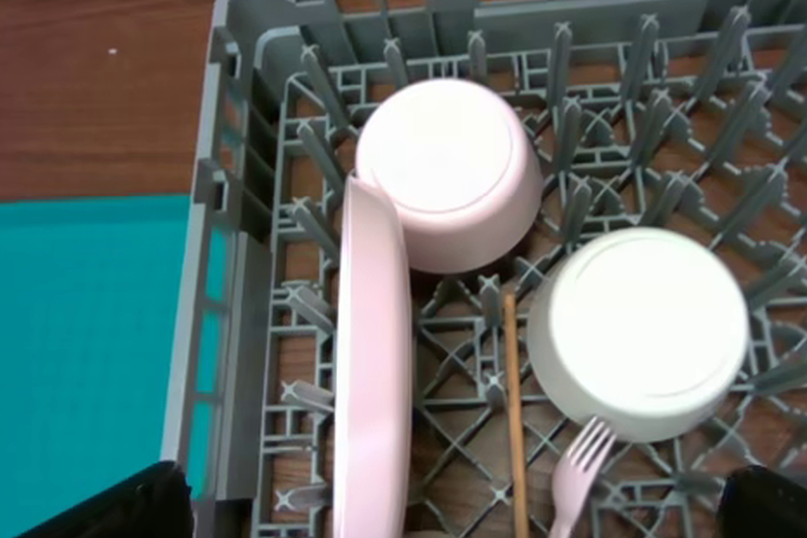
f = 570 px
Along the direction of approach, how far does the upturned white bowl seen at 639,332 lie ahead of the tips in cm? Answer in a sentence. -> That'd be 17.0 centimetres.
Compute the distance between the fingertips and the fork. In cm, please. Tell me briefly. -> 20.3 centimetres.
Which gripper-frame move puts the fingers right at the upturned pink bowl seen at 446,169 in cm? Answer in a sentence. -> 0.7 centimetres to the left, 0.2 centimetres up and 23.7 centimetres forward to get there.
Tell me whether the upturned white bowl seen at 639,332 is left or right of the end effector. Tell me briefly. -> From what I can see, right.
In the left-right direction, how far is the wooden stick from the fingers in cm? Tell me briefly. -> 3.3 centimetres to the right or so.
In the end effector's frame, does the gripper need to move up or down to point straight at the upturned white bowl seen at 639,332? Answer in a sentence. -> In gripper coordinates, the vertical direction toward the upturned white bowl seen at 639,332 is down.
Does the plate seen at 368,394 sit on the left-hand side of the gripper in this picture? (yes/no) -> yes
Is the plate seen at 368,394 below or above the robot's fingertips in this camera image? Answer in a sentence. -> In the camera image, the plate seen at 368,394 is above the robot's fingertips.
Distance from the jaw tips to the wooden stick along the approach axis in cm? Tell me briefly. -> Around 18.0 centimetres to go.
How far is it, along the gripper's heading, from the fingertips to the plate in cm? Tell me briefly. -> 7.2 centimetres forward.
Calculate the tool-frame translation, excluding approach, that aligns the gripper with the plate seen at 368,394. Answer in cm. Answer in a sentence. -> The alignment correction needed for the plate seen at 368,394 in the end effector's frame is 2.7 centimetres to the left and 3.1 centimetres down.
